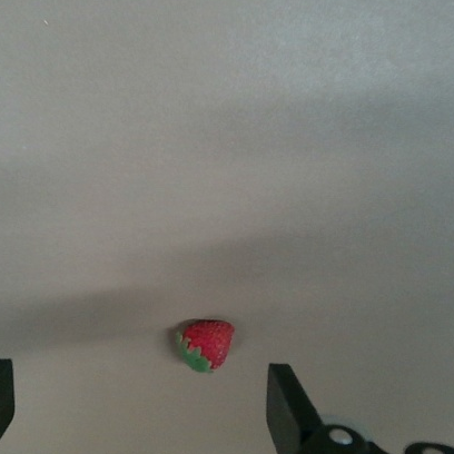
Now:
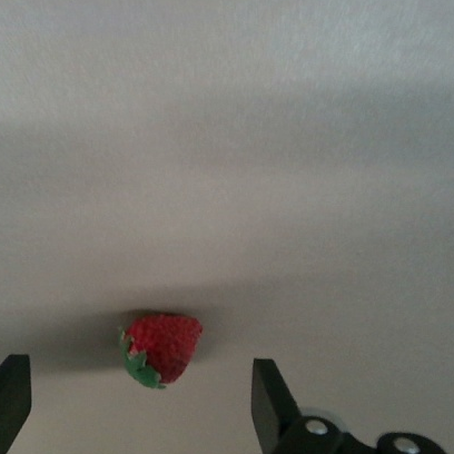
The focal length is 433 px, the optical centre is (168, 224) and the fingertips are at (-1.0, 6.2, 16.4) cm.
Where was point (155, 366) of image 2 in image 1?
[206, 357]
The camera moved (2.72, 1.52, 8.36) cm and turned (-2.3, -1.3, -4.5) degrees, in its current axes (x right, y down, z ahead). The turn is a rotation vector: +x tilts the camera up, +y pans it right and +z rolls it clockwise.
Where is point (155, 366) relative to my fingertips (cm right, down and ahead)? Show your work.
In image 1: (206, 357)
Lens distortion: small
Corrected for the turn = (206, 357) rotated by (2.3, 1.3, 4.5) degrees = (206, 341)
Shift in x = 206 − 155 = 51 px
Pixels from centre = 206 − 168 = 38 px
Depth = (focal length × move right − pixels from centre × move ahead) / shift = (433 × 2.72 − 38 × 8.36) / 51 = (1177.76 − 317.68) / 51 = 860.08 / 51 = 16.9 cm
Right of the camera = (x − centre x) × depth / focal length = (155 − 168) × 16.9 / 433 = -0.5 cm
Down from the camera = (y − centre y) × depth / focal length = (366 − 224) × 16.9 / 433 = 5.5 cm
From the fingertips = (right, down, depth) − fingertips = (-0.5, 5.5, 16.9) − (-1.0, 6.2, 16.4) = (0.5, -0.7, 0.5) cm
Is that point where the fingertips would close? maybe
